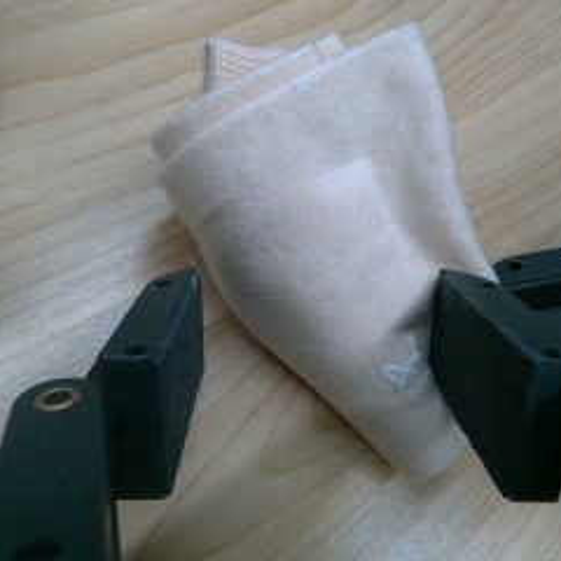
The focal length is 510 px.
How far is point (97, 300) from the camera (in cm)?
10.9
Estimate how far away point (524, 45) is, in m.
0.21
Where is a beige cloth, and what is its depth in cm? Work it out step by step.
Pixel: (312, 176)
Edge pixels: (221, 286), (466, 217)
Span in pixels = √((466 - 221)² + (286 - 217)²) = 255 px
Real span ≈ 4.7 cm
Depth = focal length · real span / span in pixels = 510 · 4.7 / 255 = 9.4 cm
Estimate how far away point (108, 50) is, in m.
0.14
